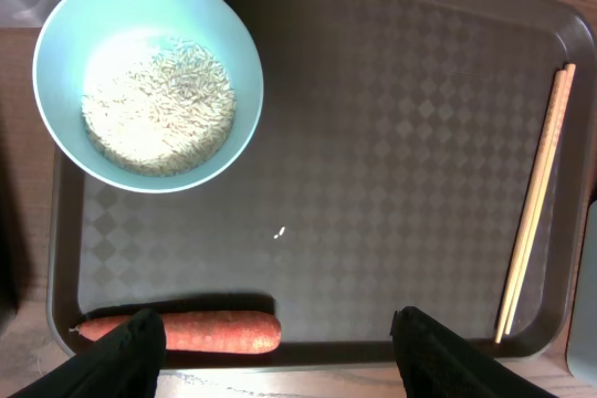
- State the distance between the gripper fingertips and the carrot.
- 0.152 m
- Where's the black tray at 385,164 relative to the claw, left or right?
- right
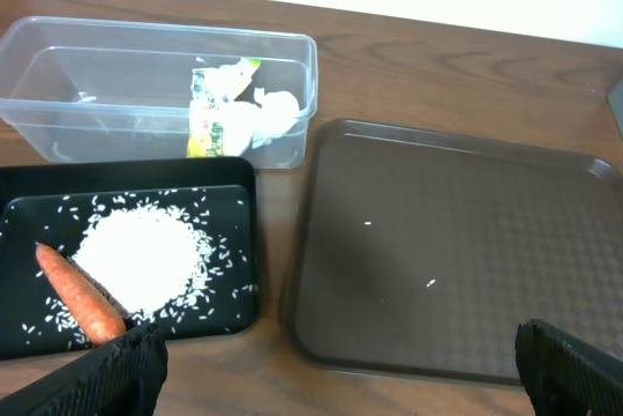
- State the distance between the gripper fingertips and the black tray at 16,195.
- 0.445 m
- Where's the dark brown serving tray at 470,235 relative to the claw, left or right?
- right
